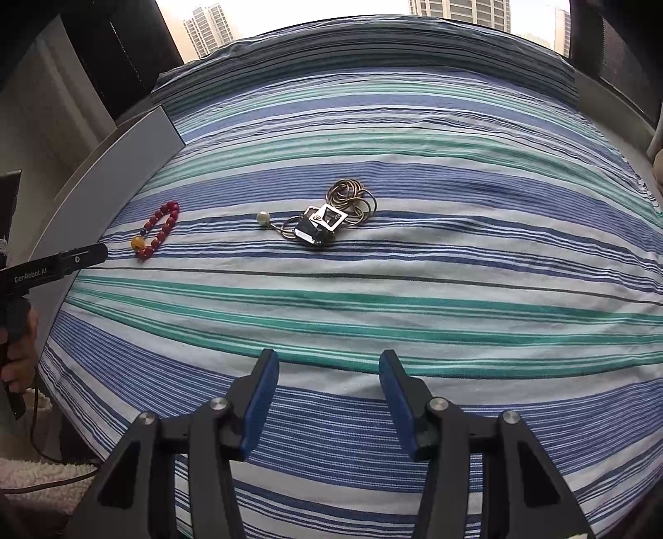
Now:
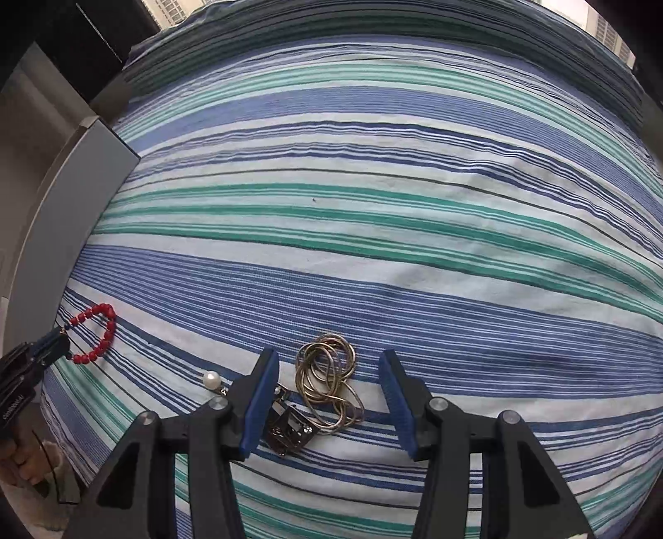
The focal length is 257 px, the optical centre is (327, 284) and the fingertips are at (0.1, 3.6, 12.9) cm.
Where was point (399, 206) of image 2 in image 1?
[379, 136]
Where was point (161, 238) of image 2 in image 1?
[218, 172]
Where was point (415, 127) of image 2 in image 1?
[385, 108]
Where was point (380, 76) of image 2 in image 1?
[363, 89]
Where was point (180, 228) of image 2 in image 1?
[234, 164]
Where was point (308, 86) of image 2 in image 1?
[315, 97]
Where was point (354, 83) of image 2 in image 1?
[346, 94]
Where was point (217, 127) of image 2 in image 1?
[253, 121]
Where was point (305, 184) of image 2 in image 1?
[321, 135]
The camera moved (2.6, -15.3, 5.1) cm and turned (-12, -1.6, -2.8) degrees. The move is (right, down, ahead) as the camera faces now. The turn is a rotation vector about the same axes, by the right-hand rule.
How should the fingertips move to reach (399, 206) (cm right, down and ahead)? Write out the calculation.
Match in image 1: (379, 136)
Lens distortion: too large to triangulate
Depth by eye: about 14.7 cm
Right of the camera: about 4.4 cm
Down from the camera: about -4.8 cm
From the fingertips = (right, down, depth) - fingertips = (4.4, -4.8, 14.7) - (0.1, 3.6, 12.9) = (4.3, -8.4, 1.8) cm
Between the fingers? no
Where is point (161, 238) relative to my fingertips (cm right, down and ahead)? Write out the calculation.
Match in image 1: (218, 172)
Lens distortion: too large to triangulate
Depth by eye: about 18.4 cm
Right of the camera: about -14.2 cm
Down from the camera: about -3.9 cm
From the fingertips = (right, down, depth) - fingertips = (-14.2, -3.9, 18.4) - (0.1, 3.6, 12.9) = (-14.3, -7.5, 5.5) cm
Between the fingers? no
